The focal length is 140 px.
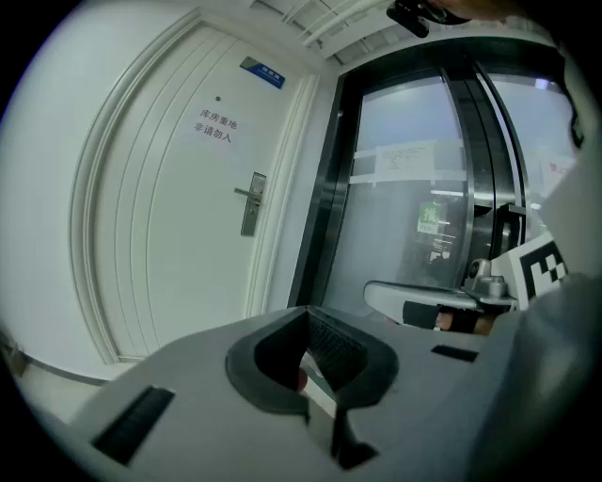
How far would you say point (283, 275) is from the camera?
0.902 meters

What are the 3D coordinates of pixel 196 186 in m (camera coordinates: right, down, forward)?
(-0.493, -0.246, 0.549)

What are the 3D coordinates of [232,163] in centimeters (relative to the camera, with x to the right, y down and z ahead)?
(-35.1, -38.8, 62.8)

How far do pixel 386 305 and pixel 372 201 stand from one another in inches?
31.22

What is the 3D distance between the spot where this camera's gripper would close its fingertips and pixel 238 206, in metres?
0.707

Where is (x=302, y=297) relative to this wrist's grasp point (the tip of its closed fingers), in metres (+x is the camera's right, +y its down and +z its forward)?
(-0.006, 0.338, 0.816)

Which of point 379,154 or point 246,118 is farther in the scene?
point 379,154

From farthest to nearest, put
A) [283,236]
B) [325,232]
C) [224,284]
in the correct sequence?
1. [325,232]
2. [283,236]
3. [224,284]

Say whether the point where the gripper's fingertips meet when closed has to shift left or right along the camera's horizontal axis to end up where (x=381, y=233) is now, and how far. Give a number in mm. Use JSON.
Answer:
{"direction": "right", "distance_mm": 420}

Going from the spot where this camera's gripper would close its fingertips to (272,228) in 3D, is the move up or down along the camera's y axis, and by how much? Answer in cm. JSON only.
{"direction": "up", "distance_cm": 11.7}

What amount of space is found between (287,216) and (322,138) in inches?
25.50

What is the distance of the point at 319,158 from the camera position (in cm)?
92.9

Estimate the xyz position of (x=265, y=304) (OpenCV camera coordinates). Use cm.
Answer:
(-22.8, 40.8, 83.2)

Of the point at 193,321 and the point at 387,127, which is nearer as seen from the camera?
the point at 193,321

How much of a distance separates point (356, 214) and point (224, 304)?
94.6cm

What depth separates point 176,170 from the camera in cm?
47.9

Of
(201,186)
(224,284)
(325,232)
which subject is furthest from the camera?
(325,232)

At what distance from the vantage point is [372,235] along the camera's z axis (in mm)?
741

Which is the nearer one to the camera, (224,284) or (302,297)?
(224,284)

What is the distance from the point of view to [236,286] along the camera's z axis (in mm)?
746

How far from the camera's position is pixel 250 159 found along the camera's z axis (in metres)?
0.678

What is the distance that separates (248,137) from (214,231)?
1.731ft

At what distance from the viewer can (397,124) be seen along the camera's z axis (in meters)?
0.659

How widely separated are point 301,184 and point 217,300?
0.856 m

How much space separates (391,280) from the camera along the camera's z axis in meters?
0.633

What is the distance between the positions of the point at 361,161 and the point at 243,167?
736 millimetres

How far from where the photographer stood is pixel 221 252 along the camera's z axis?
67.3cm
